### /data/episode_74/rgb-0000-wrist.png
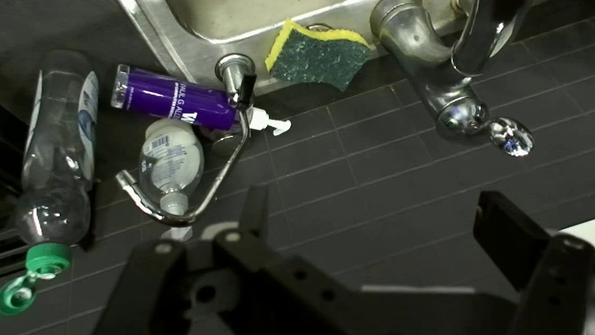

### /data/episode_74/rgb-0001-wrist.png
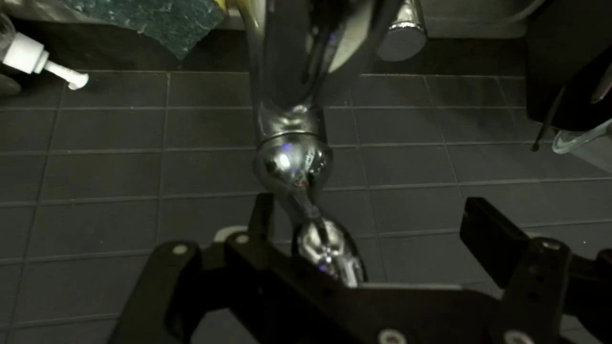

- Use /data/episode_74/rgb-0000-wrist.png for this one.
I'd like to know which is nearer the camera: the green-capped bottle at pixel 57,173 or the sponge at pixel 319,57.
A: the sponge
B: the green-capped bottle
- B
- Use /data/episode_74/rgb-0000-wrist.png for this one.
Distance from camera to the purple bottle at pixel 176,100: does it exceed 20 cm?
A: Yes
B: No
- A
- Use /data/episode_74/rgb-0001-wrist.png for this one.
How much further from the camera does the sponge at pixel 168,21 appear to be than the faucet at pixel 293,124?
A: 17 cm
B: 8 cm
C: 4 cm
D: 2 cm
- B
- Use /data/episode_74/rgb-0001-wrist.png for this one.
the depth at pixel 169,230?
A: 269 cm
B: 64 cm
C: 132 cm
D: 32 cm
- D
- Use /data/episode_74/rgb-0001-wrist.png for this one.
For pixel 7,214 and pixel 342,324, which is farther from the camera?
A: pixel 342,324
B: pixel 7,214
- B
